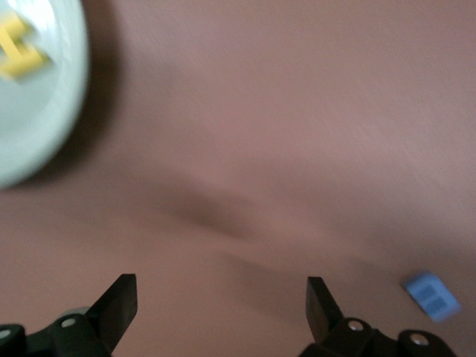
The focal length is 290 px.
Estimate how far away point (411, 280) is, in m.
0.228
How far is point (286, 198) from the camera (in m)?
0.216
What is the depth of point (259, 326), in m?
0.244
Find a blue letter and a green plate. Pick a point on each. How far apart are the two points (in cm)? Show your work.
Blue letter: at (433, 296), depth ~ 22.3 cm
Green plate: at (44, 142), depth ~ 18.5 cm
Gap in the image plane ~ 30.0 cm
Depth gap = 22.3 - 18.5 = 3.8 cm
Total distance = sqrt(gap in the image plane**2 + depth gap**2) = sqrt(30.0**2 + 3.8**2) = 30.2 cm
